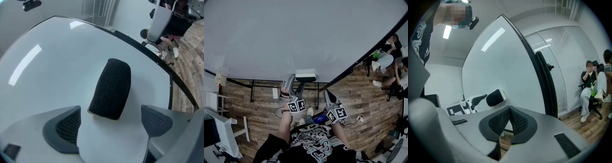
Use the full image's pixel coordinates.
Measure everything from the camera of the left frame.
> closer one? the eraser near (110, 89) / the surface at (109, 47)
the eraser near (110, 89)
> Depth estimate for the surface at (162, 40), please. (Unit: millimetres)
804 mm
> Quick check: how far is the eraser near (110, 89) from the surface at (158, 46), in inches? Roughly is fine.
85 in
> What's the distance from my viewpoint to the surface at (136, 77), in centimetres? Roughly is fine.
15 cm
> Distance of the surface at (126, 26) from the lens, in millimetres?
2136 mm
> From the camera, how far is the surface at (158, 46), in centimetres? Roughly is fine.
114 cm
